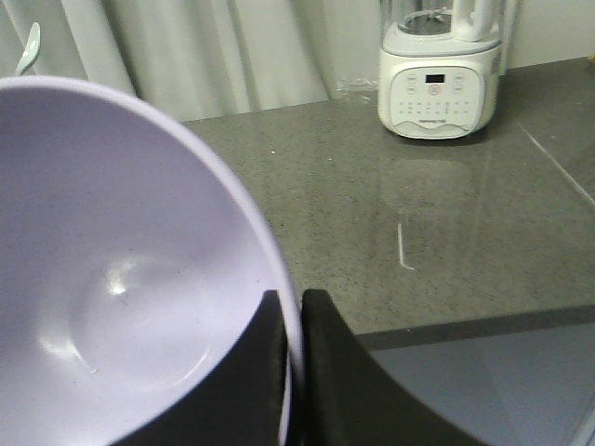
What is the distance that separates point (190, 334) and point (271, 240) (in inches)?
2.55

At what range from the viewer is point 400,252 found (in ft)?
2.051

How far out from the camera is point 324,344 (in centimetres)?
8.8

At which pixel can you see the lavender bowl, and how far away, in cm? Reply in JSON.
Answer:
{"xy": [122, 280], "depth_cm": 16.3}

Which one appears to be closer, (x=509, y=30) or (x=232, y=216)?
(x=232, y=216)

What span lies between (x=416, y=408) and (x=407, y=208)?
646mm

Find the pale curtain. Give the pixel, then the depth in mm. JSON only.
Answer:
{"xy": [205, 56], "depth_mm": 964}

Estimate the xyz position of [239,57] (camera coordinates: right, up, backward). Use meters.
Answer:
(-0.125, 0.313, -0.968)

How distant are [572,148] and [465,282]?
356 millimetres

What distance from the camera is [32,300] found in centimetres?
15.7

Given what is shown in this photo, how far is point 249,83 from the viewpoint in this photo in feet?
3.318

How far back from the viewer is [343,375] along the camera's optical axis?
0.077 metres

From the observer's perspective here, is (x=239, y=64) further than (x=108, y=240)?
Yes

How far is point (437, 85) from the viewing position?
2.443ft

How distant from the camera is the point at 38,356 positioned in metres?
0.156

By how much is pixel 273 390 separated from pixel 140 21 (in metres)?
0.986

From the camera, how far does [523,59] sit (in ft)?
3.317

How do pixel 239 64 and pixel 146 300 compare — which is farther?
pixel 239 64

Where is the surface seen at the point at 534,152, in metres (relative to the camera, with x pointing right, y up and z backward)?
(0.385, 0.088, -0.764)
